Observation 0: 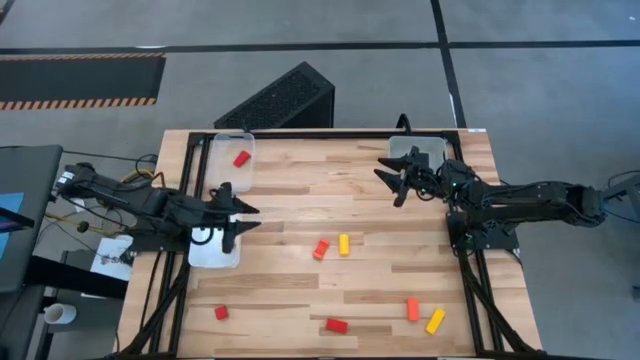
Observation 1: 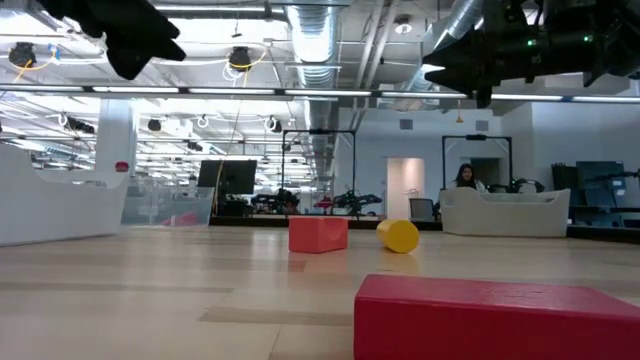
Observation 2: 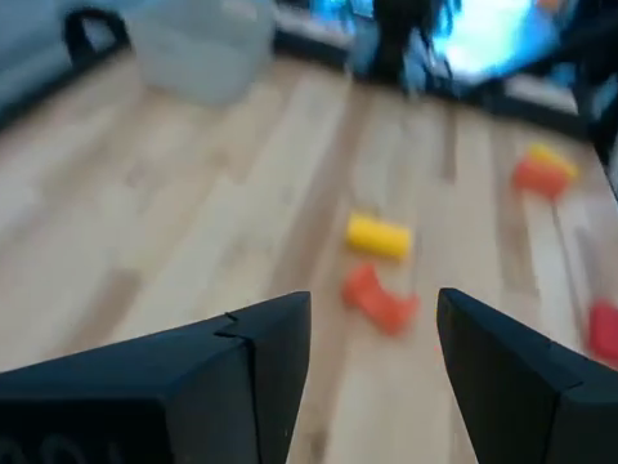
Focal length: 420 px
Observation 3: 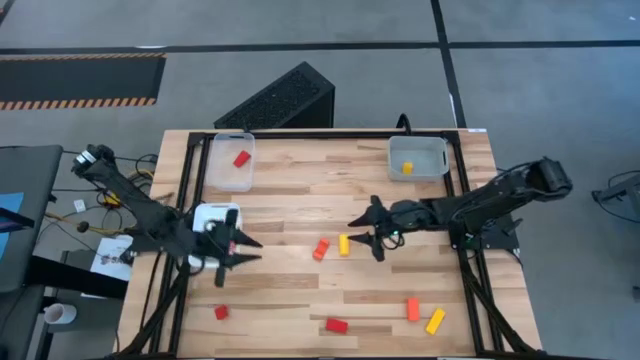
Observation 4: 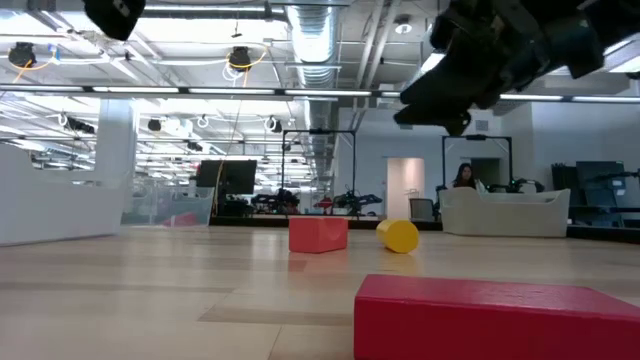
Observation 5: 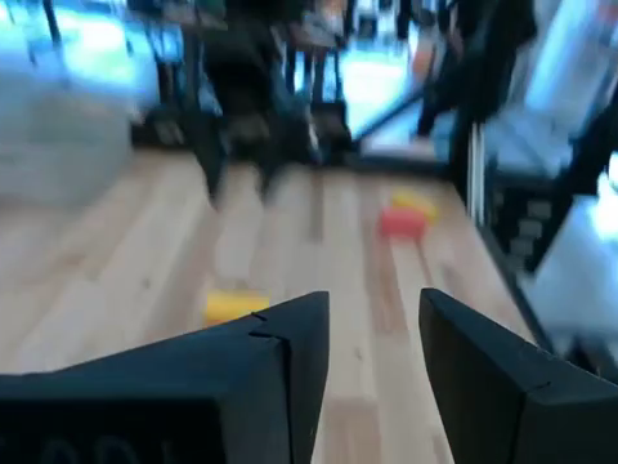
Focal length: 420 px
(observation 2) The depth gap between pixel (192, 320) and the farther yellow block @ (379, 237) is 61 mm.
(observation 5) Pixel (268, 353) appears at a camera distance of 62 mm.
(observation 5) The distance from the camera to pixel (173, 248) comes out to 509 mm.
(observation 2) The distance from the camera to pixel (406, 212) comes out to 472 mm.
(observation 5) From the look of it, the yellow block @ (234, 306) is 408 mm from the camera.
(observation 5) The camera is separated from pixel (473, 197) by 660 mm.
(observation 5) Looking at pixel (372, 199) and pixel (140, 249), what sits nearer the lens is pixel (140, 249).
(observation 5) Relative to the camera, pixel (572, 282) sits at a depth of 1936 mm.
